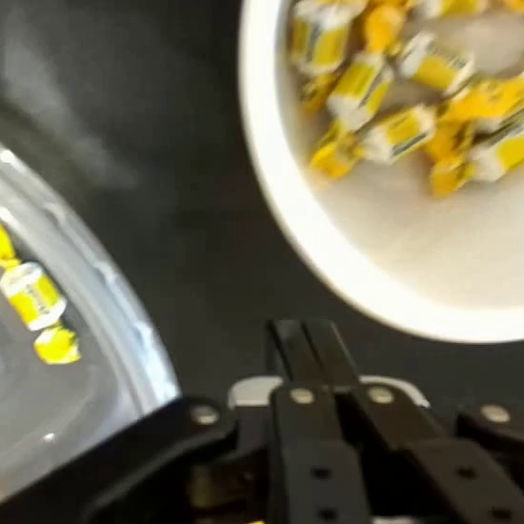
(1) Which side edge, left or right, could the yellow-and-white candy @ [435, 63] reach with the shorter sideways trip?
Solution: Right
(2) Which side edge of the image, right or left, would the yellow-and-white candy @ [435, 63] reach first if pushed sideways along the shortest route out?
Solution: Right
